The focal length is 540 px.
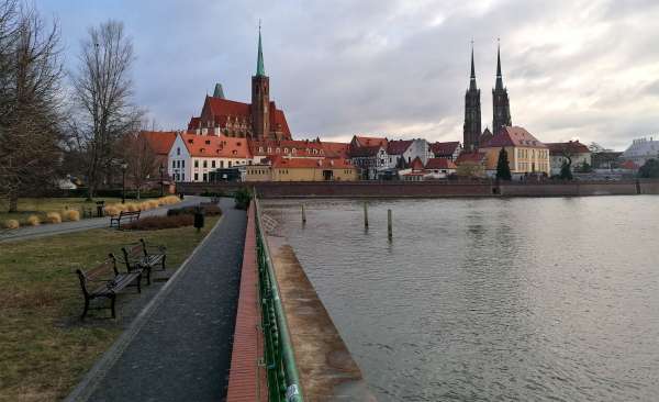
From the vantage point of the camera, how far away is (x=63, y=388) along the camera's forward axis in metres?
6.34

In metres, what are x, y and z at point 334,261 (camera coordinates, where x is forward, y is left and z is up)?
(23.83, -0.22, -2.71)

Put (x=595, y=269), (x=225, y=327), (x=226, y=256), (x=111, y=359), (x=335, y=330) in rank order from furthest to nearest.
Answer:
(x=595, y=269), (x=226, y=256), (x=335, y=330), (x=225, y=327), (x=111, y=359)

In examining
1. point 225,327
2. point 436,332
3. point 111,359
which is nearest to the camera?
point 111,359

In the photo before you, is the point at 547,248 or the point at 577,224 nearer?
the point at 547,248

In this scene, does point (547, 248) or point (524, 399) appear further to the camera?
point (547, 248)

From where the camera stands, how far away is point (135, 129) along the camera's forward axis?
54.8m

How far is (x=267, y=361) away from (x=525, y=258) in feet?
75.5

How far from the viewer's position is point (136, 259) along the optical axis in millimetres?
14227

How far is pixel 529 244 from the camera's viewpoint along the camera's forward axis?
101 ft

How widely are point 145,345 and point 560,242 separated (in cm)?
2901

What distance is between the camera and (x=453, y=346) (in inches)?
463

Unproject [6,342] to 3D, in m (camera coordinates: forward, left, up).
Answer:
(8.11, 4.90, -2.14)

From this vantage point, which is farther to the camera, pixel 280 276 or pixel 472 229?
pixel 472 229

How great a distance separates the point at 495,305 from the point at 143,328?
10565 mm

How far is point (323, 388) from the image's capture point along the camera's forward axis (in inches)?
295

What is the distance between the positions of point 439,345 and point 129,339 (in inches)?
264

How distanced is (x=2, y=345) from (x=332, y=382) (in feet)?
16.1

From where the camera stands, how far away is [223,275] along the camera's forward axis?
13.5m

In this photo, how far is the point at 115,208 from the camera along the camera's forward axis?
35406mm

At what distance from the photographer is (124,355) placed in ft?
24.4

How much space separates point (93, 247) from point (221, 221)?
12150 millimetres

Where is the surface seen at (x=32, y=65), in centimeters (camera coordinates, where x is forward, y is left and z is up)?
(1492, 828, 378)
